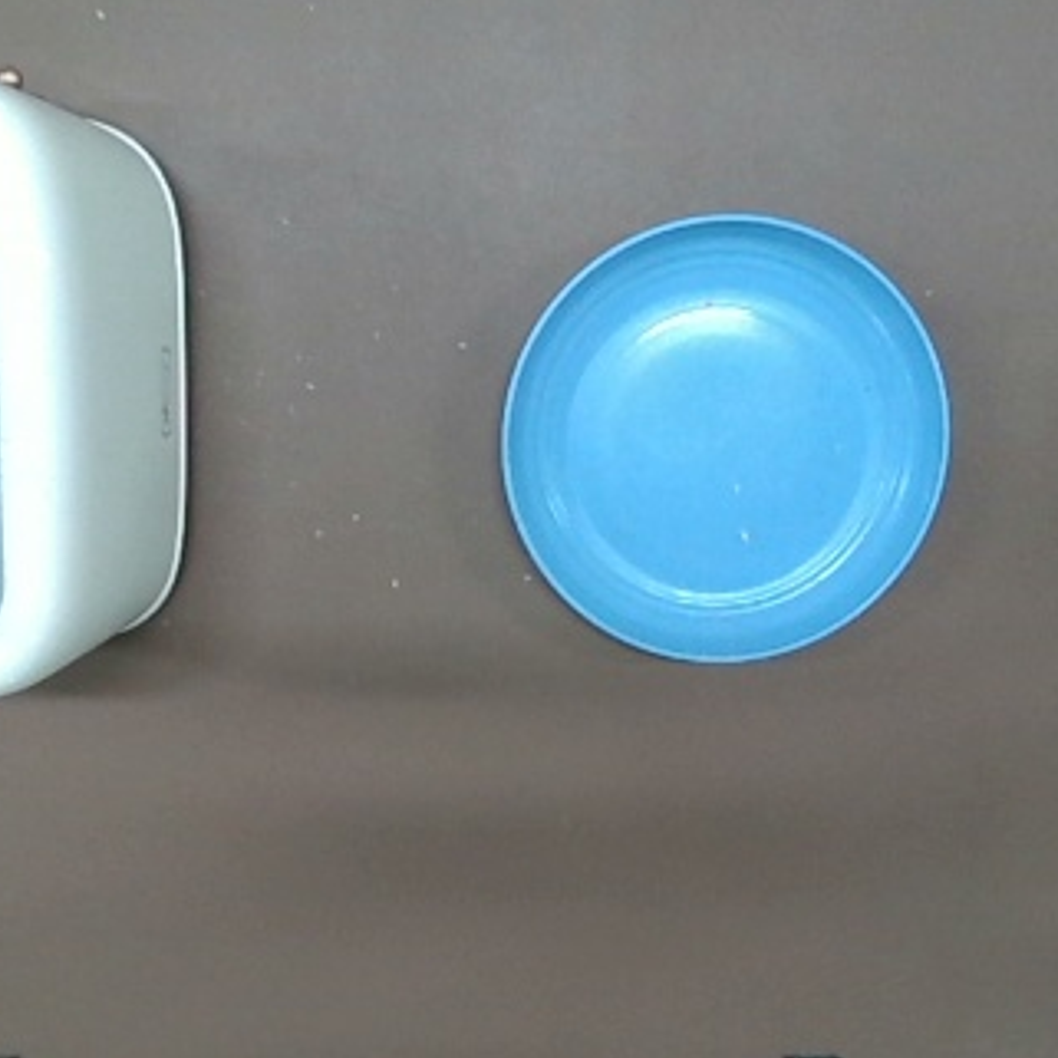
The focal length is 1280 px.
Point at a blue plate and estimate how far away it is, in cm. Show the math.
Location: (723, 440)
Endpoints: (726, 215), (726, 660)
Apparent size = 660 − 215 = 445 px
Actual size ≈ 19.9 cm
Depth = focal length × actual size ÷ apparent size = 1280 × 19.9 ÷ 445 = 57.2 cm
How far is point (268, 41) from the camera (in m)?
0.563
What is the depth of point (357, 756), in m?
0.627
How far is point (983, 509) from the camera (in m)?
0.595
